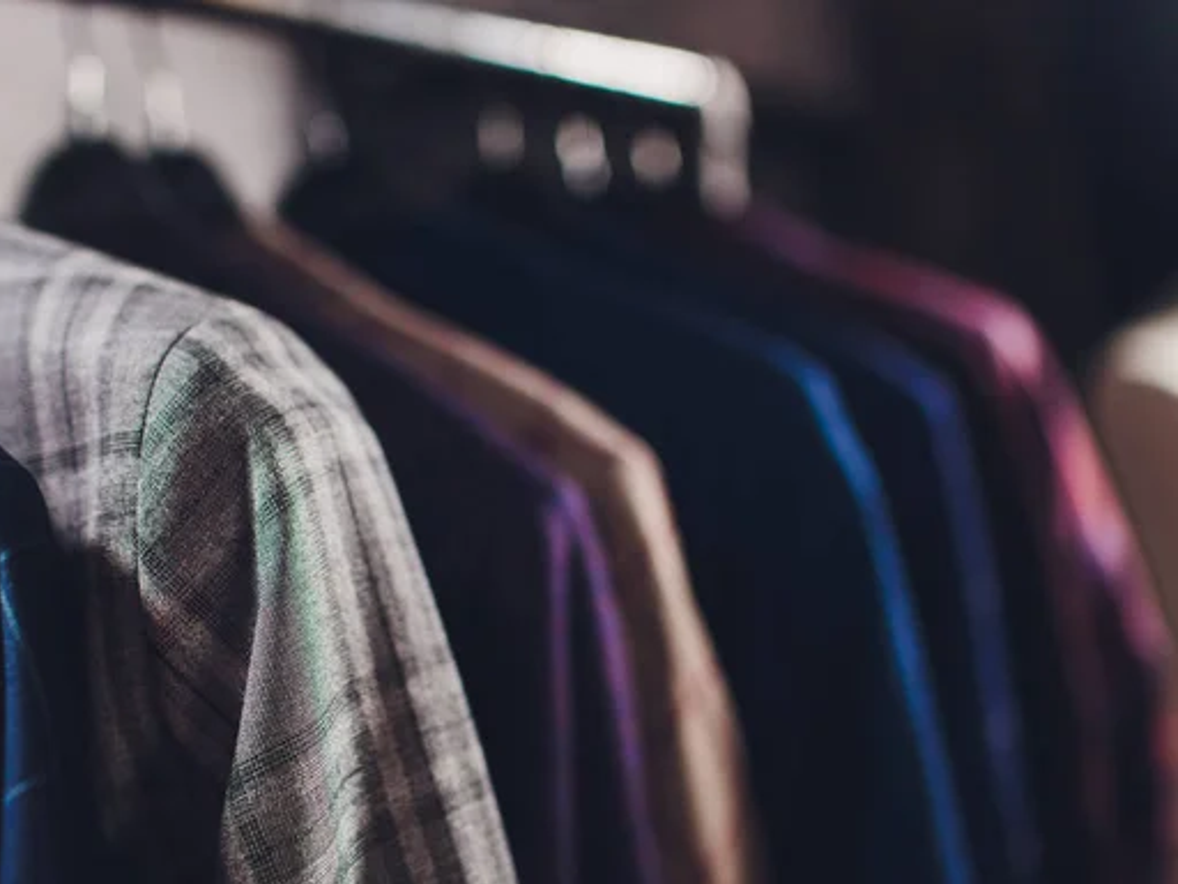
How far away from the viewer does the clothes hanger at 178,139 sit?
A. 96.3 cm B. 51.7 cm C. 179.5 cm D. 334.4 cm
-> A
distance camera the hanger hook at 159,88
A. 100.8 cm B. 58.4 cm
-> A
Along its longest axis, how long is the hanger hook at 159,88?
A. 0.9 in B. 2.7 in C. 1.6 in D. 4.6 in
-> B
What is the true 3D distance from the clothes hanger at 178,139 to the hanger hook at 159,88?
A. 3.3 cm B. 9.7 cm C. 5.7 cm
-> C
